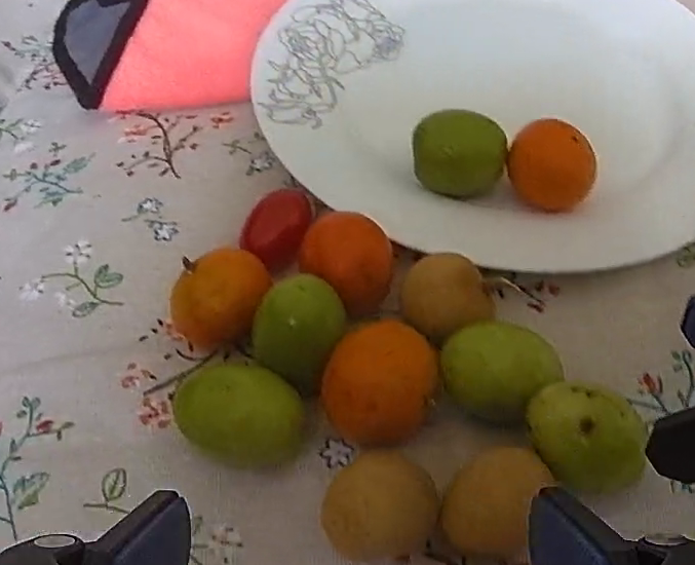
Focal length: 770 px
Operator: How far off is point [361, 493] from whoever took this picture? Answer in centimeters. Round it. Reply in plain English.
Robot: Measured from the camera, point [361, 493] is 18 centimeters away.
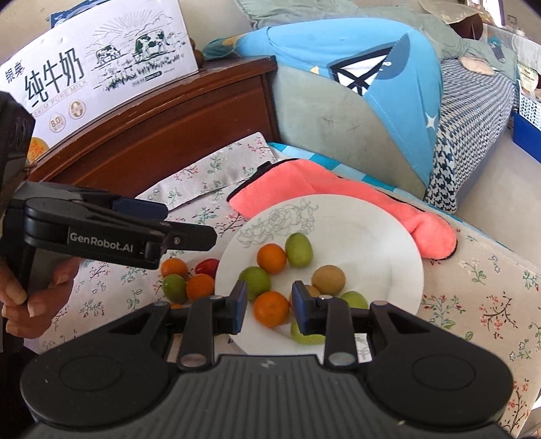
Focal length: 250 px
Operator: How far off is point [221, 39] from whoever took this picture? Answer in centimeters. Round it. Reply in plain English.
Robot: Measured from the camera, point [221, 39] is 57 centimeters away.
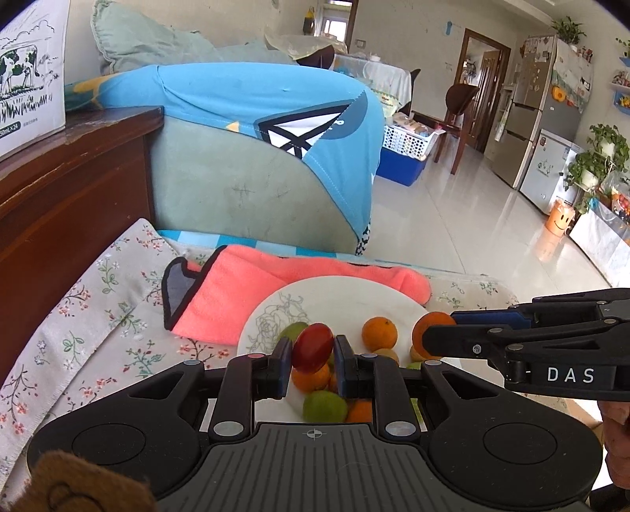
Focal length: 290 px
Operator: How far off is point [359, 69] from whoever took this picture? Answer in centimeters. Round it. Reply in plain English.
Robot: Measured from the camera, point [359, 69] is 191 centimeters away.
